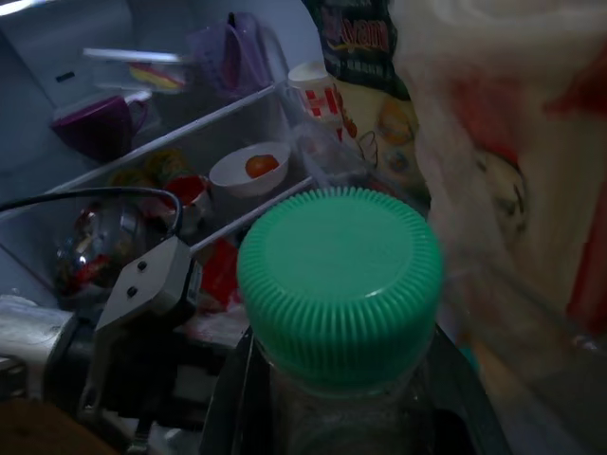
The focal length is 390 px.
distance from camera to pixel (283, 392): 69 millimetres
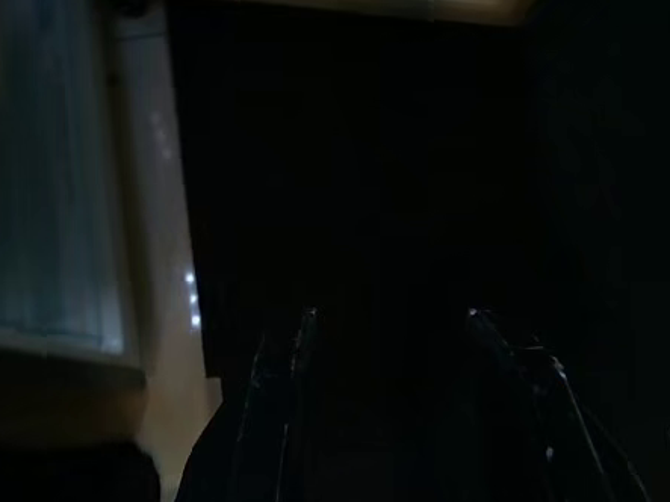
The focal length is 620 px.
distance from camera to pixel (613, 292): 654 millimetres
